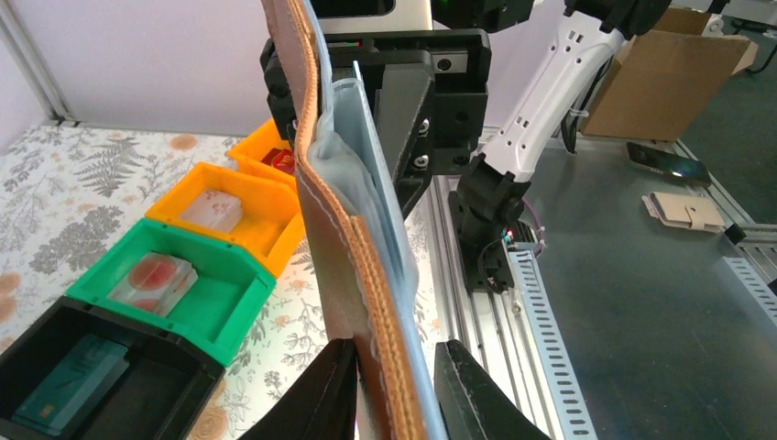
How far apart sideways are the gripper tips and the card holder at 367,303, and in what direction?
=> 0.6 cm left
Exercise: find the lateral displacement from the fingertips to the black bin at 137,332.
=> 26.1 cm left
In the tool frame, where vertically is the card holder at 367,303 compared with the gripper's line of pointing?
=> 2.1 cm up
Along the gripper's pointing direction, how far is the fingertip plane from the black bin at 137,332?
=> 23.7 cm
